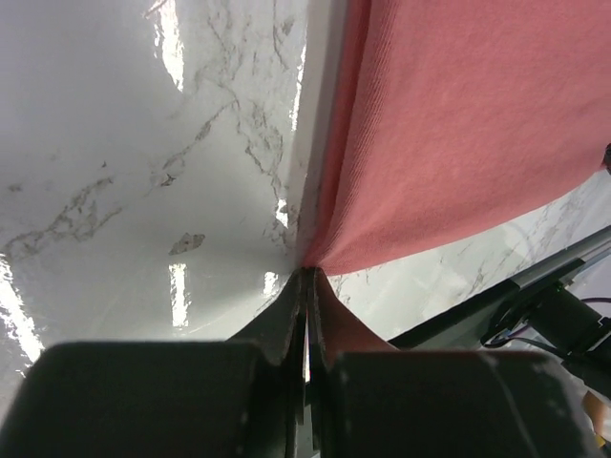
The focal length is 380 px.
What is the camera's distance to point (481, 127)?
0.534 ft

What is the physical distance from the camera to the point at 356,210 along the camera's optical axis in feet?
0.464

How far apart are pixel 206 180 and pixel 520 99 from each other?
0.146m

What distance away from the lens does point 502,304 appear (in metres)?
0.400

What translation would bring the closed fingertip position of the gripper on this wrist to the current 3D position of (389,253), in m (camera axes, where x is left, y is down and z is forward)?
(-0.040, -0.008, 0.030)

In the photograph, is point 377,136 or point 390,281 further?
point 390,281

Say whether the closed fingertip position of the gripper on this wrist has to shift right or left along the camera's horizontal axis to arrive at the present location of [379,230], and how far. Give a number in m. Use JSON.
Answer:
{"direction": "right", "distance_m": 0.032}

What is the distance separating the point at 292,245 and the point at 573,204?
0.999 feet

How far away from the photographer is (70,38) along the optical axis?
0.068 meters

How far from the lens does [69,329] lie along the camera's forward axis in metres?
0.108

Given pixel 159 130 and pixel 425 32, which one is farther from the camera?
pixel 425 32

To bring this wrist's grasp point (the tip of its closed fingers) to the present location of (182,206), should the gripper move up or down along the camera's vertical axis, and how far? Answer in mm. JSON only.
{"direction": "up", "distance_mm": 25}

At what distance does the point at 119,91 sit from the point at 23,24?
18 mm

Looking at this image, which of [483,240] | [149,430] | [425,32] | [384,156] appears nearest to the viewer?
[149,430]

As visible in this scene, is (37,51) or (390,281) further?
(390,281)

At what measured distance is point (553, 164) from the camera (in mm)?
228

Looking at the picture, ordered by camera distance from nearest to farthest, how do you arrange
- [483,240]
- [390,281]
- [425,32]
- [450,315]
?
1. [425,32]
2. [390,281]
3. [483,240]
4. [450,315]

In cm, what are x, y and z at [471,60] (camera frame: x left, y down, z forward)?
(-5.7, -6.1, 13.3)

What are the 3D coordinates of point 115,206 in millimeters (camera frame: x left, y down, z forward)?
(49, -6, 93)

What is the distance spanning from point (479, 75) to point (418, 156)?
0.122 ft

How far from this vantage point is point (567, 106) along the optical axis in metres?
0.193

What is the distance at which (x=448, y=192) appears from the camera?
0.590 ft

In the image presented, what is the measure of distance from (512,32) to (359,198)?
83mm

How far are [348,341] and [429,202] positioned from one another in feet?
0.373

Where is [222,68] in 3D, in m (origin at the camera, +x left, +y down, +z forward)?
(0.020, -0.038, 0.087)

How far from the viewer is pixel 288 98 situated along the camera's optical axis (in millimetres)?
102

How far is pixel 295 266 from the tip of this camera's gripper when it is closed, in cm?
0.7
